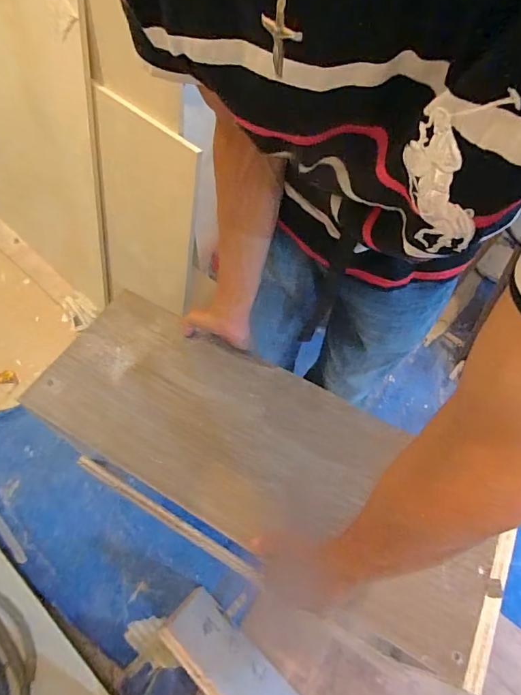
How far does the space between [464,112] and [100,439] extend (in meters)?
0.58

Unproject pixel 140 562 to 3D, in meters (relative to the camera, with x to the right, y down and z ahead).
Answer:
(-0.307, 0.550, 1.069)

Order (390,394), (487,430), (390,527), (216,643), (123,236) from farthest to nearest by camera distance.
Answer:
(390,394) → (123,236) → (216,643) → (390,527) → (487,430)

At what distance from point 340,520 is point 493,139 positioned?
1.694ft

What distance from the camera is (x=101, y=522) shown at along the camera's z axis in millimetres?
1114

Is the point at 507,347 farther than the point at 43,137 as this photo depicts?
No

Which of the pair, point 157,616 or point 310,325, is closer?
point 310,325

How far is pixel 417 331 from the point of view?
0.60 m

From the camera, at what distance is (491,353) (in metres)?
0.19

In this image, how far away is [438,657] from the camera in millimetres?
474

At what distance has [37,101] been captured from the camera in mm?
1079

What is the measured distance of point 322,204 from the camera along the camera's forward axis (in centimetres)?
50.0

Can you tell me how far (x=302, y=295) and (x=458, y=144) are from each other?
46.8 centimetres

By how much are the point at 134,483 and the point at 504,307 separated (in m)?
0.74

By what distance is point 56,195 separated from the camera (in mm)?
1233

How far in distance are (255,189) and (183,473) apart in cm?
38.2

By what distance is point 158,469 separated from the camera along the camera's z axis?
571mm

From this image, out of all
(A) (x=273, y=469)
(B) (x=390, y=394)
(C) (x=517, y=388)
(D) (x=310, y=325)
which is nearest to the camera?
(C) (x=517, y=388)

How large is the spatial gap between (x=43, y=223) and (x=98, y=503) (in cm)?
89.8

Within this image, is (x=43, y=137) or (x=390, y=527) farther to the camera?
(x=43, y=137)

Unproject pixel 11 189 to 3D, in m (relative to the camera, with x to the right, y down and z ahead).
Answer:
(-0.856, -0.544, 1.412)

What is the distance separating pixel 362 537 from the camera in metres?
0.33

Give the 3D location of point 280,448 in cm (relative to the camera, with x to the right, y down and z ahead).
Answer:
(3.1, 15.1, 61.8)
